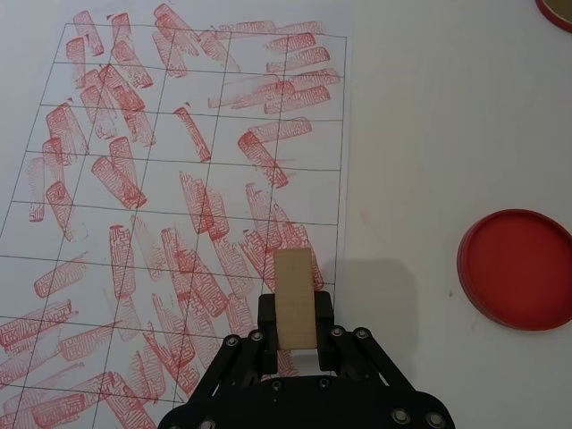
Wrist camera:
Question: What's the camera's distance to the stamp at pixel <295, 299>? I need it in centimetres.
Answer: Approx. 16.1 cm

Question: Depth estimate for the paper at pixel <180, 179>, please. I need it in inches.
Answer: Approx. 8.0 in

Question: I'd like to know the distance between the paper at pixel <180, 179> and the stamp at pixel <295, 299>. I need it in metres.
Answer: Approx. 0.098 m

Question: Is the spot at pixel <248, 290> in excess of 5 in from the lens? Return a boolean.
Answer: True

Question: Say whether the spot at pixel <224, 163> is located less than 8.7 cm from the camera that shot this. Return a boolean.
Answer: False

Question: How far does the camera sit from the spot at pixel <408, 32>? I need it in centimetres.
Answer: Approx. 21.7 cm

